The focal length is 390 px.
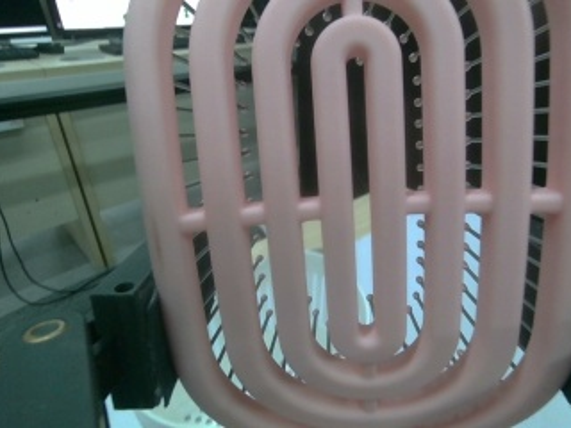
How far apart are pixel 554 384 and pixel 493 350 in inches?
0.53

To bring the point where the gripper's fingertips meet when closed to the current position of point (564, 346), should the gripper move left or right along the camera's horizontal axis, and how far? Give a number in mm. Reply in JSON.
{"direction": "right", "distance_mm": 30}

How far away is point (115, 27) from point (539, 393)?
1.718 m

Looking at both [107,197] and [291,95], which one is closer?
[291,95]

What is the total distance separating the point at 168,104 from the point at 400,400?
0.066 metres

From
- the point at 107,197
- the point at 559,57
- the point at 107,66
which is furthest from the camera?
the point at 107,197

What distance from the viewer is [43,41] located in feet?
4.535

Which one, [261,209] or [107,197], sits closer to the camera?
[261,209]

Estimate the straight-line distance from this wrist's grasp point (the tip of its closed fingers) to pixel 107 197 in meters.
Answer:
1.449

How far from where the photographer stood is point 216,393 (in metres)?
0.076

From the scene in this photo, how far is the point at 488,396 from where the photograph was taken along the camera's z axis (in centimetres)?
7.0

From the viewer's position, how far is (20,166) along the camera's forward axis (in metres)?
1.193

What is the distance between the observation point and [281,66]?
2.36 inches

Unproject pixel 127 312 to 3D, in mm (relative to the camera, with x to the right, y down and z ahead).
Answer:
(-27, 17, 69)

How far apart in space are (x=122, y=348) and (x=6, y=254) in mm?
1701

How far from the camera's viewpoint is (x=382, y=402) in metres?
0.072

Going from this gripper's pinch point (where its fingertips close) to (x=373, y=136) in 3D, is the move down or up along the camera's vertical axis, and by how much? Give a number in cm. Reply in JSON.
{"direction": "up", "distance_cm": 2.0}

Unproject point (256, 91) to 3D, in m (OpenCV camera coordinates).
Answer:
(-0.005, -0.019, 0.061)

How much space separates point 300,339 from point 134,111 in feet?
0.156

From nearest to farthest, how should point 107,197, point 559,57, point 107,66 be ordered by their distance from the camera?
1. point 559,57
2. point 107,66
3. point 107,197

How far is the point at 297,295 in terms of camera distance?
0.221 feet

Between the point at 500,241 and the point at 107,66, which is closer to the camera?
the point at 500,241

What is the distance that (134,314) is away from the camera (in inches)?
2.71

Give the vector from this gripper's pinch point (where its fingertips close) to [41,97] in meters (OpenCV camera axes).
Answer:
(-0.520, -0.250, 0.724)

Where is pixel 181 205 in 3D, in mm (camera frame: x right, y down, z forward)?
(-17, -1, 66)

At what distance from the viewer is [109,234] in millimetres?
1477
